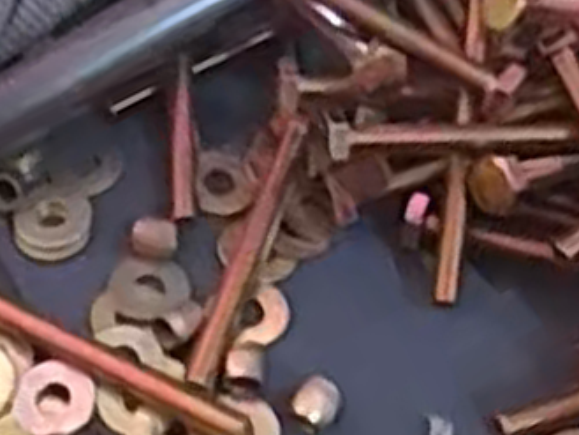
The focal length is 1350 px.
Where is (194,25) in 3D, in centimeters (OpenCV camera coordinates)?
(-3.1, -6.1, 43.4)

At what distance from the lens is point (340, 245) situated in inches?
16.69

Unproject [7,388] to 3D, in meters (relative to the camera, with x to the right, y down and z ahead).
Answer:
(-0.082, 0.050, 0.386)

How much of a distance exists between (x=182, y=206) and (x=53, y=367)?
66 millimetres

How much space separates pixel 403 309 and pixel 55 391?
0.107 meters

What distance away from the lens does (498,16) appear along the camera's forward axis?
0.398 metres

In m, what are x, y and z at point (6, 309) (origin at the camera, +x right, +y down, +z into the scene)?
(-0.084, 0.027, 0.394)

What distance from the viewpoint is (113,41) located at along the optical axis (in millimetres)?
425

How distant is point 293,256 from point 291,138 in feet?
0.125

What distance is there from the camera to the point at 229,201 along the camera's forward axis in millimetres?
434

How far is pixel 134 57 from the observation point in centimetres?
42.8

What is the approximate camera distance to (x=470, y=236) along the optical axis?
41.8 cm

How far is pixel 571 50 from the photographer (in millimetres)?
419

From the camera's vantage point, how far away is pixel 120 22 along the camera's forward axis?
42.8 cm

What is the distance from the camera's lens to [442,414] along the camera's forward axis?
392 millimetres
